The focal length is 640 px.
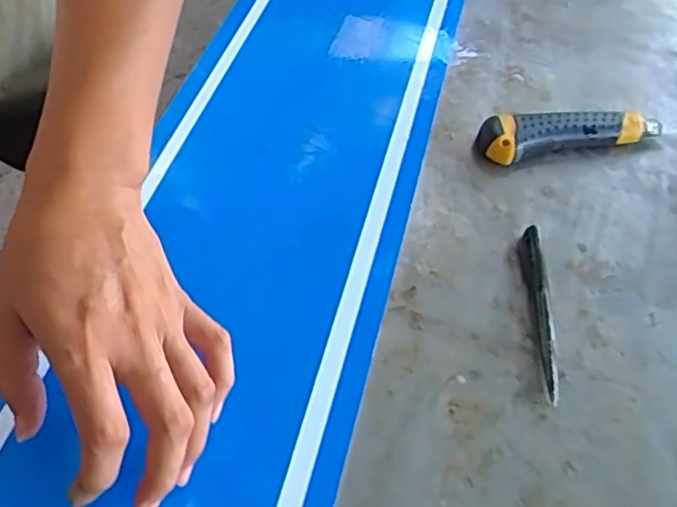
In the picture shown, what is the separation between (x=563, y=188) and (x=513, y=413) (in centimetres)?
19.3

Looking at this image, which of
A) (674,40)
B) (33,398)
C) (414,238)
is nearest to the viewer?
(33,398)

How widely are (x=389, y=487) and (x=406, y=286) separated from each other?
0.435 ft

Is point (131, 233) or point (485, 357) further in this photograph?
point (485, 357)

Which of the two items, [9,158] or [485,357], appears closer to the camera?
[485,357]

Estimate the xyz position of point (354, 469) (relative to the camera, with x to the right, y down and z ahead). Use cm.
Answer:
(0.7, 11.6, 35.4)

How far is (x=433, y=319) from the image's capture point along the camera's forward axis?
16.65 inches

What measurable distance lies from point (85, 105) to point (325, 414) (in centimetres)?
21.2

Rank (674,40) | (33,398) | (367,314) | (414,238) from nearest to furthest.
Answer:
(33,398), (367,314), (414,238), (674,40)

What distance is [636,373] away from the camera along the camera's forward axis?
0.426 meters

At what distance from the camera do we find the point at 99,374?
27.7 cm

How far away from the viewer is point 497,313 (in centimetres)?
43.6

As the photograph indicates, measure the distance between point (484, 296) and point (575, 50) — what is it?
297 mm

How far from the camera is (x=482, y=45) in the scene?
59.0 cm

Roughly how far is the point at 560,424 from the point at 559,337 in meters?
0.059

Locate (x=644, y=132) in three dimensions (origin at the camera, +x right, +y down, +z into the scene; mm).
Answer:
(244, -99, 551)

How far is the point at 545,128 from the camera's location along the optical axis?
52.2cm

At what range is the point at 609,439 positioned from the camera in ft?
1.307

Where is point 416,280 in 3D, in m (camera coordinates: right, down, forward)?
(0.050, 0.017, 0.440)

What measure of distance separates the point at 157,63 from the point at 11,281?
0.443 feet

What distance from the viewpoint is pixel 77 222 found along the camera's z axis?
11.60 inches

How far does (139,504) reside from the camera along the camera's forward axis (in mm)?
302

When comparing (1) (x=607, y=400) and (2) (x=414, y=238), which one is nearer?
(1) (x=607, y=400)
